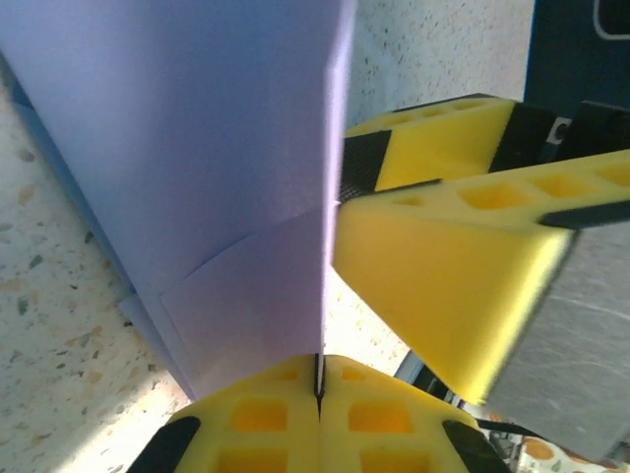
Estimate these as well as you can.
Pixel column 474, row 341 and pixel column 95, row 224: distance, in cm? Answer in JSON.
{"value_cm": 7.5}
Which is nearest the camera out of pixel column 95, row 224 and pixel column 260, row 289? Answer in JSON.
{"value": "pixel column 95, row 224"}
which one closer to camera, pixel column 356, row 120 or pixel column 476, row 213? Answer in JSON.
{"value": "pixel column 476, row 213"}
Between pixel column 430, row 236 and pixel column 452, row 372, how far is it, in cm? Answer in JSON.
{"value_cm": 2.5}
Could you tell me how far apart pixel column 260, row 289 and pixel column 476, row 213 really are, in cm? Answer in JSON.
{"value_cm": 5.9}
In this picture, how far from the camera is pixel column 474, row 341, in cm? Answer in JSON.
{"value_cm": 6.3}
